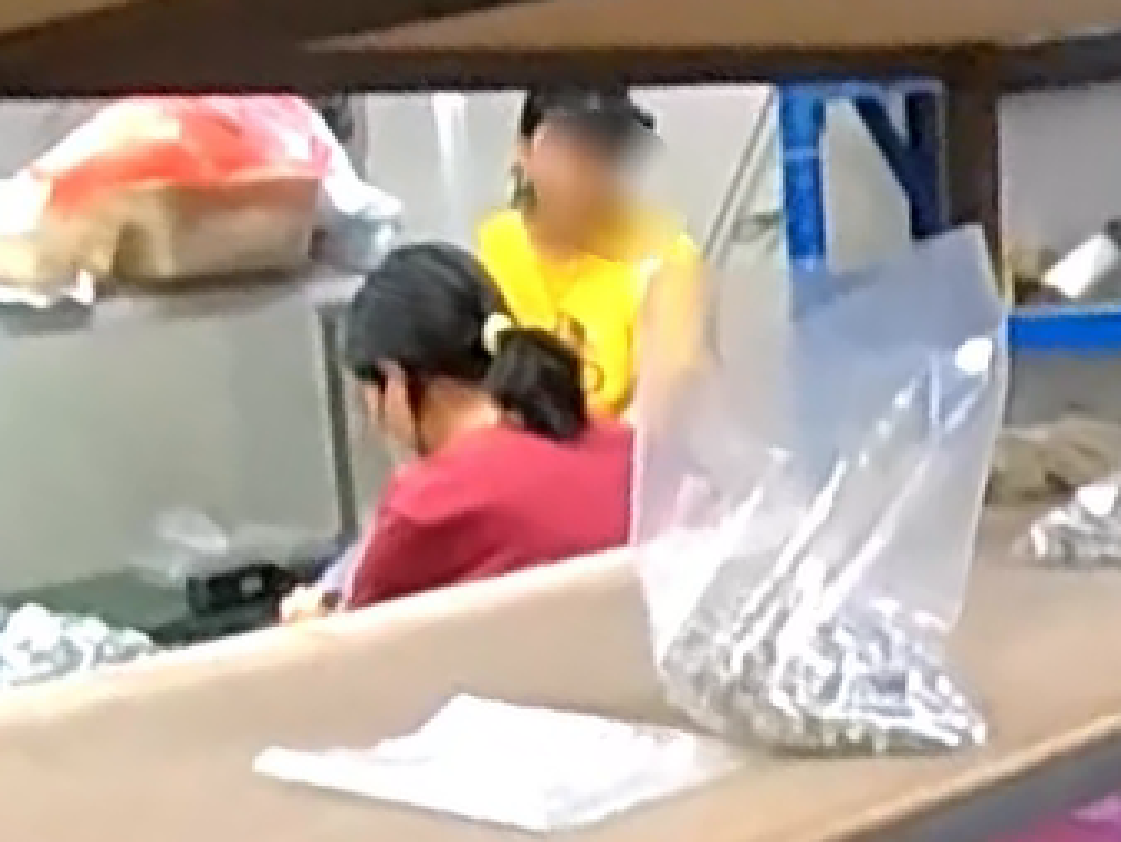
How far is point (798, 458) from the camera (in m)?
0.911
